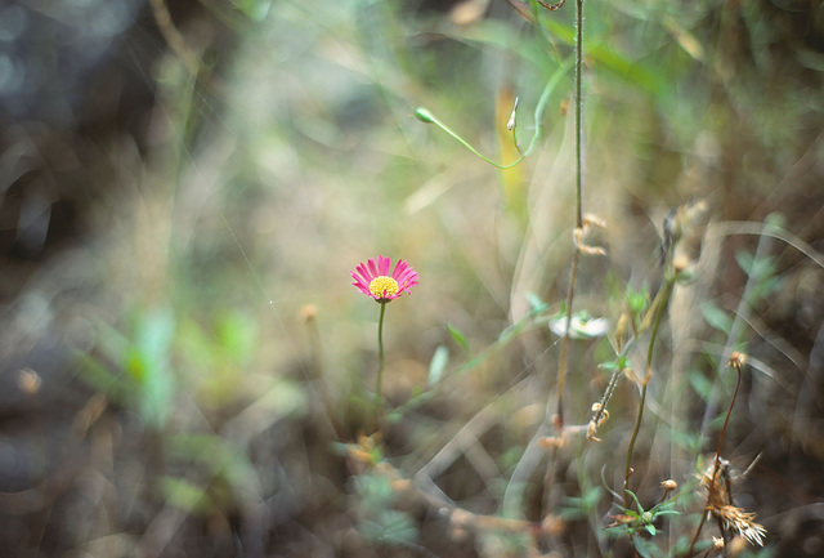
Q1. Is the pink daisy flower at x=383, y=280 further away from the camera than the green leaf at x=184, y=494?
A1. no

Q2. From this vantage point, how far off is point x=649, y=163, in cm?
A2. 30.6 cm

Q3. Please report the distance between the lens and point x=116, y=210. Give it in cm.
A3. 41.8 cm

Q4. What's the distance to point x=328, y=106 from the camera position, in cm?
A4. 40.9 cm

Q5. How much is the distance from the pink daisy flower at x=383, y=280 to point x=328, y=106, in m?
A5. 0.208 m

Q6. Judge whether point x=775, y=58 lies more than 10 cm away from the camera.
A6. yes

